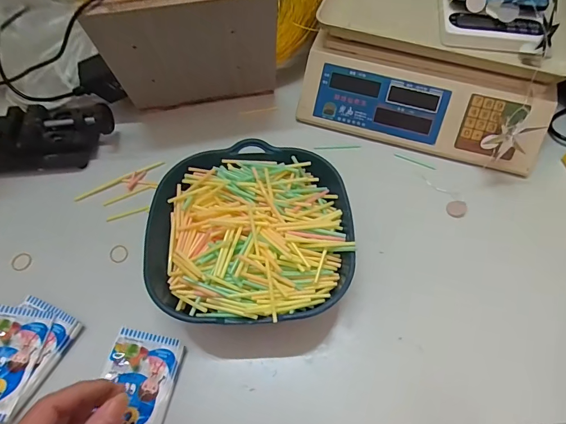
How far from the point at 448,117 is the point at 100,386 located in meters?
0.50

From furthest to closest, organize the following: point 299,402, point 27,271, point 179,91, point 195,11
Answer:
point 179,91 > point 27,271 > point 195,11 > point 299,402

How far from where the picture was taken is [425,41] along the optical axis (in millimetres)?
493

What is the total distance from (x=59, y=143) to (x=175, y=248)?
0.25 m

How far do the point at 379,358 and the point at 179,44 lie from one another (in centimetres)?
42.4

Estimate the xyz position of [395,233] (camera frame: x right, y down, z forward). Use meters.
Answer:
(0.142, 0.028, 0.465)

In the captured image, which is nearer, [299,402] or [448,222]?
[299,402]

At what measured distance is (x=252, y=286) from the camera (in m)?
0.37

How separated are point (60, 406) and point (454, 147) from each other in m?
0.51

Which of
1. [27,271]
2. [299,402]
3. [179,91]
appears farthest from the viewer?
[179,91]

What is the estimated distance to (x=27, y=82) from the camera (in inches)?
22.99

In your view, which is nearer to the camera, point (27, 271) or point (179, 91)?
point (27, 271)

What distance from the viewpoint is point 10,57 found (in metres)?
0.58

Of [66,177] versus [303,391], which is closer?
[303,391]

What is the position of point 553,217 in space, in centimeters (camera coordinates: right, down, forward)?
(34.1, 0.6, 45.6)

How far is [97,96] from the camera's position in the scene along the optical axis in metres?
0.56

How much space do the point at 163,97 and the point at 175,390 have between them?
0.38m

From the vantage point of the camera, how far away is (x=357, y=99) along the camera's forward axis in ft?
1.73

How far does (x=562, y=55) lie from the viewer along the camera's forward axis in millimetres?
458

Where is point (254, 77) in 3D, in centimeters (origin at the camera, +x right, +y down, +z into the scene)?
(-3.8, -18.8, 53.3)

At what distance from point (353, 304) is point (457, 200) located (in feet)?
0.66

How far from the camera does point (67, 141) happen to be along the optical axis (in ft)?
1.67

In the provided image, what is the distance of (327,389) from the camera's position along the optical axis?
377 millimetres
